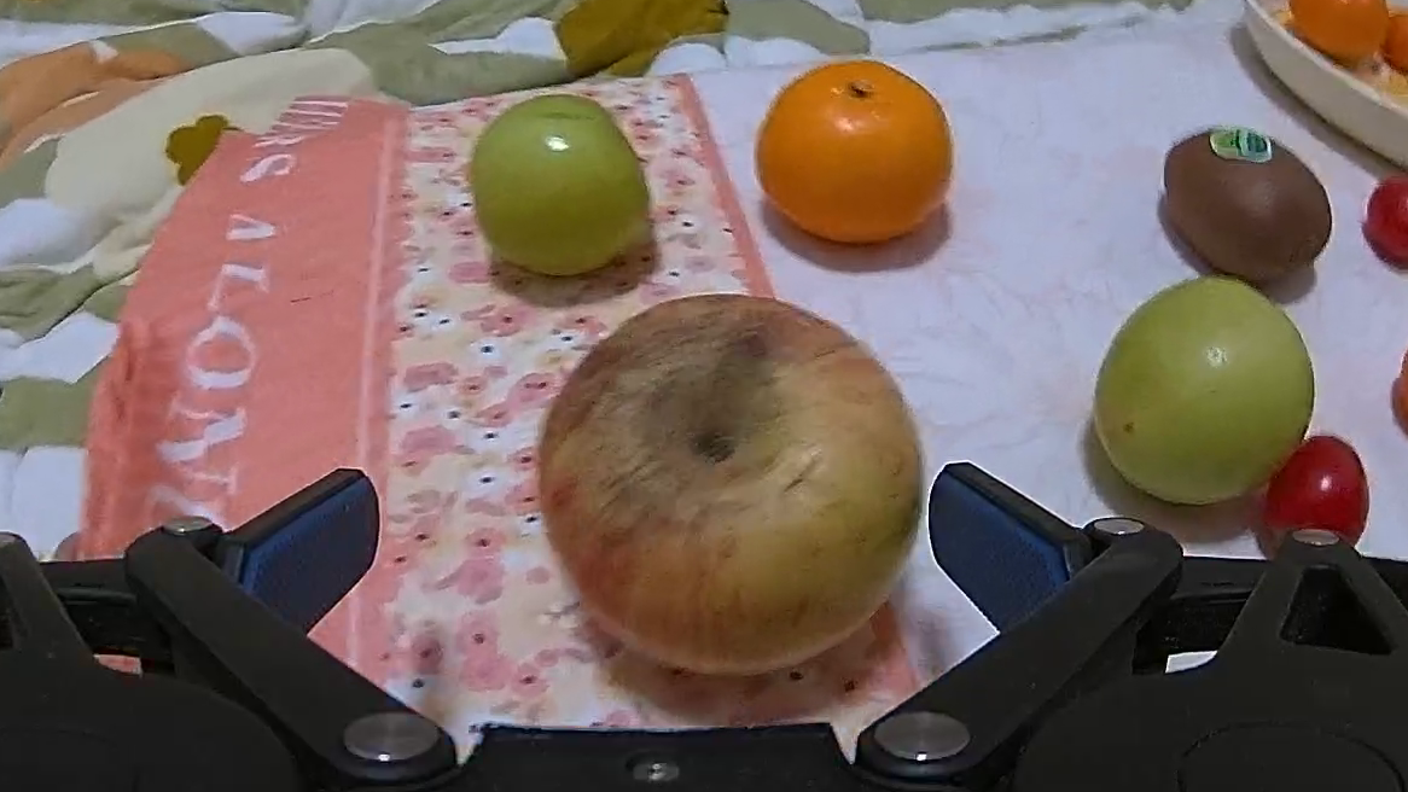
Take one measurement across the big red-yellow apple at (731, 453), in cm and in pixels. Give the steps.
Physical size: about 6.9 cm
Edge pixels: (731, 295), (731, 676)
Size in pixels = 676 - 295 = 381 px
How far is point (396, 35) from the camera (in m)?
0.77
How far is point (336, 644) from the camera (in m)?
0.18
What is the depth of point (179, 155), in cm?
61.9
